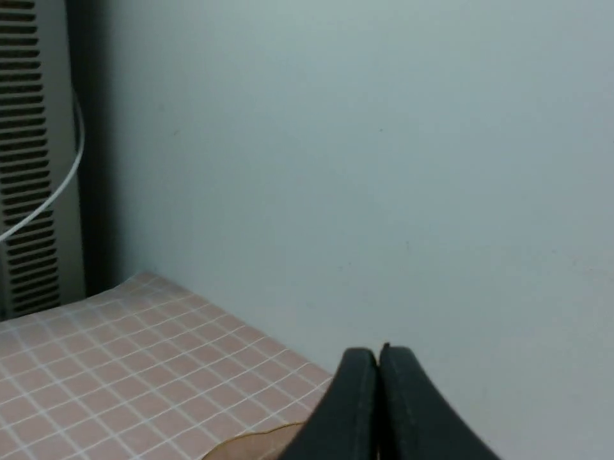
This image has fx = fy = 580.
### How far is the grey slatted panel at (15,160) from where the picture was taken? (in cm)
around 86.7 cm

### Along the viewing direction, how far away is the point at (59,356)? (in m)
around 0.761 m

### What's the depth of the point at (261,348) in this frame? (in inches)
around 32.0 in

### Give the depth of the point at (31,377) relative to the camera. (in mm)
around 717 mm

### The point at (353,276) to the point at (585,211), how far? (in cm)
around 29.2 cm

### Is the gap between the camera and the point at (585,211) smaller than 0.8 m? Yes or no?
yes

